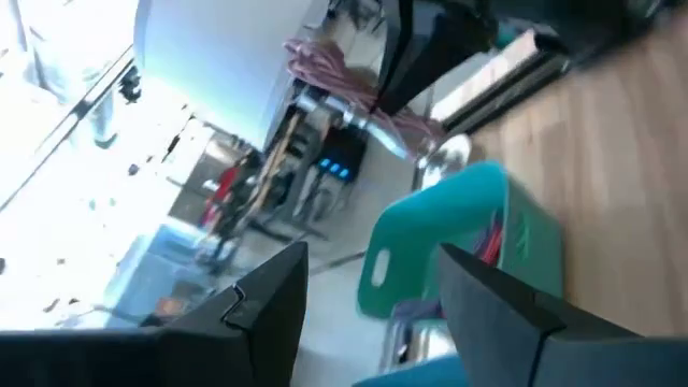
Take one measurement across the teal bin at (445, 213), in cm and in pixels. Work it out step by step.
True size ≈ 28.2 cm
Edges: (369, 248), (558, 224)
Size in pixels = √((558 - 369)² + (248 - 224)²) = 191 px
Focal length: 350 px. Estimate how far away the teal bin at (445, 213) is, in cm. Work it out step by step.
Depth = focal length × true size / size in pixels = 350 × 28.2 / 191 = 51.7 cm
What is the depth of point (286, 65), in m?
0.428
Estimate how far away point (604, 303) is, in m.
0.345
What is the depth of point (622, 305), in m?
0.330
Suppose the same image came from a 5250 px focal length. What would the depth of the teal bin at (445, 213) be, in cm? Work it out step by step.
Depth = focal length × true size / size in pixels = 5250 × 28.2 / 191 = 775.1 cm
